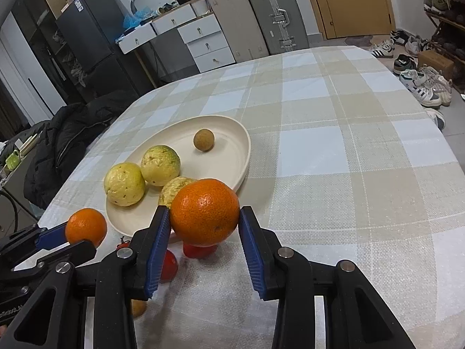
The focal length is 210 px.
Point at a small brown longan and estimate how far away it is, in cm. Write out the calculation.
Location: (204, 139)
Edge pixels: (200, 150), (207, 129)
Size in the image = √((207 - 200)² + (150 - 129)²) = 22 px
Physical size ≈ 2.9 cm
Distance = focal length · physical size / size in the image = 210 · 2.9 / 22 = 27.7 cm
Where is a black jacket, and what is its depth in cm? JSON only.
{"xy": [75, 125], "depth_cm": 76.8}
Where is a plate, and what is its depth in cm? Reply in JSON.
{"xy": [225, 162], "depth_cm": 24.9}
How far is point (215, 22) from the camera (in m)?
1.466
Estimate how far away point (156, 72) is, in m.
2.191
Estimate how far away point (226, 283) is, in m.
0.147
